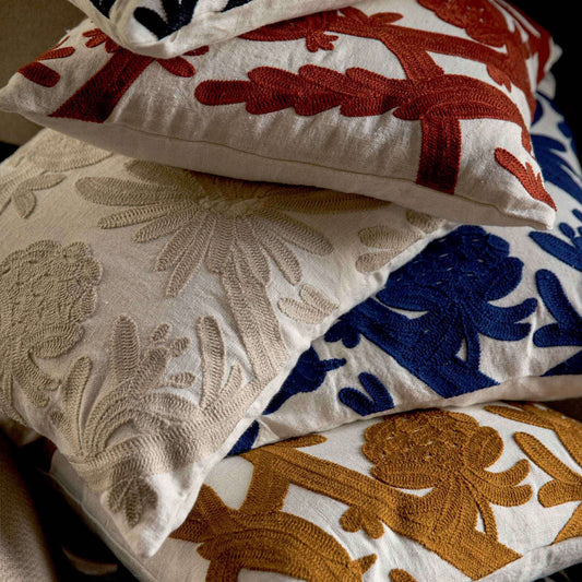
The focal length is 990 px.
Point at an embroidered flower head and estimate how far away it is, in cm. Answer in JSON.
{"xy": [217, 221], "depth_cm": 68.7}
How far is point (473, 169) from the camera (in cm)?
64.9
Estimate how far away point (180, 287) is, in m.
0.653
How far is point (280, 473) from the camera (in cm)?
67.1
